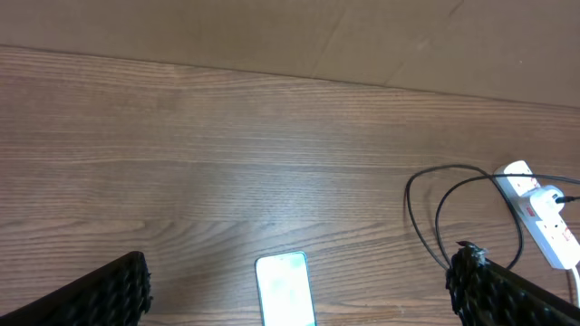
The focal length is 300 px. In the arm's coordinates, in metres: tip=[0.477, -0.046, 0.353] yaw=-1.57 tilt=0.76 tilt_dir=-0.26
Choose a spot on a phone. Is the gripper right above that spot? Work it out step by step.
Phone: at (286, 304)
Where the gripper would land: (229, 250)
Error right in the picture ≈ 0.085 m
Error up in the picture ≈ -0.074 m
Picture right, in the arm's axes = (cos(yaw), sin(yaw)) = (cos(-1.57), sin(-1.57)) = (0.001, -1.000)
Picture up, in the arm's axes = (-sin(yaw), cos(yaw)) = (1.000, 0.001)
Move = error right × picture right + error up × picture up = 0.085 × (0.001, -1.000) + (-0.074) × (1.000, 0.001) = (-0.074, -0.085) m
Target = tip + move = (0.477, -0.046) + (-0.074, -0.085) = (0.403, -0.131) m
Length of the move = √((-0.074)² + (-0.085)²) = 0.113 m
Lined up (within 0.02 m)? 0.113 ≥ 0.02, so no
